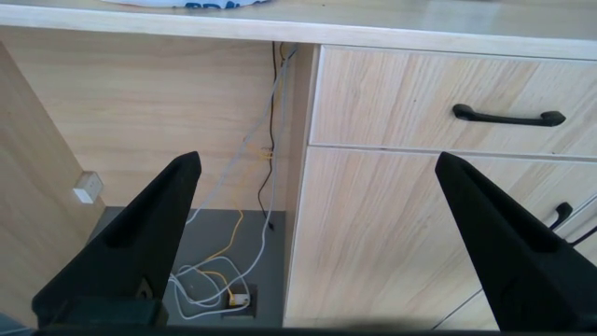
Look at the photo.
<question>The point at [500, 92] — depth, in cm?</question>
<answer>about 32.6cm</answer>
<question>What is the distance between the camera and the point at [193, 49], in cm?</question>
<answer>about 69.2cm</answer>
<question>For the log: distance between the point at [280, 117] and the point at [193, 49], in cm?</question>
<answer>about 27.4cm</answer>
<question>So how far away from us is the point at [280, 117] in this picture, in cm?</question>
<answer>about 83.9cm</answer>
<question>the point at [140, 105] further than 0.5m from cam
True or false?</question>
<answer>true</answer>
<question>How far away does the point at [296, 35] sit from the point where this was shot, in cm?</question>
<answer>about 27.8cm</answer>
